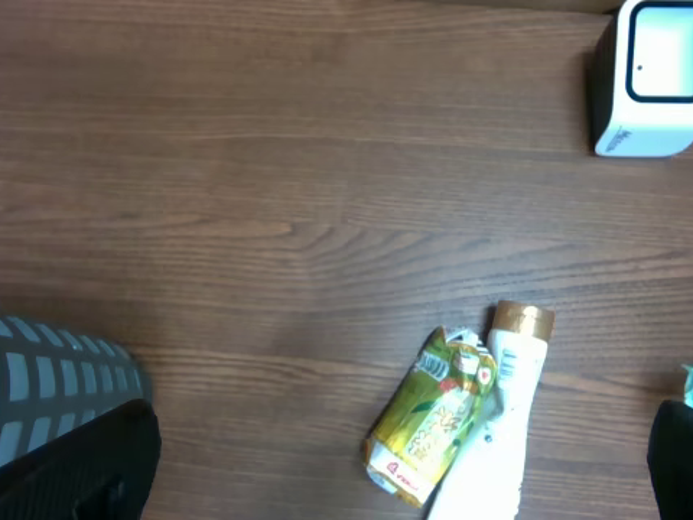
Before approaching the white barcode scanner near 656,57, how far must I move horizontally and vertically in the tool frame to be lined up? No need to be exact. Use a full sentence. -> The sideways and vertical offset from the gripper's axis to the white barcode scanner near 656,57 is 22cm right and 5cm up.
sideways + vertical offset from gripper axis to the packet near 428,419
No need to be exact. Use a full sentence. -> The sideways and vertical offset from the gripper's axis to the packet near 428,419 is 2cm right and 20cm down.
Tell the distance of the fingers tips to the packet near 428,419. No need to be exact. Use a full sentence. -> The distance from the fingertips to the packet near 428,419 is 28cm.
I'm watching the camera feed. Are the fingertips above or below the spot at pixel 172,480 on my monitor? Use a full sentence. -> In the image, the fingertips are above the spot at pixel 172,480.
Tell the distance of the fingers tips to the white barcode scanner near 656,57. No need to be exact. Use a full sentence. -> The distance from the fingertips to the white barcode scanner near 656,57 is 43cm.
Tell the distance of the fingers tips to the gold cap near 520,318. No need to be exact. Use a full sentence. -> The distance from the fingertips to the gold cap near 520,318 is 30cm.
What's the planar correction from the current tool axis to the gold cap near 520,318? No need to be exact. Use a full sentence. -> To center the gold cap near 520,318 on the tool axis, the gripper moves 10cm right and 13cm down.
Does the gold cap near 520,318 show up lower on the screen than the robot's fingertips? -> No.
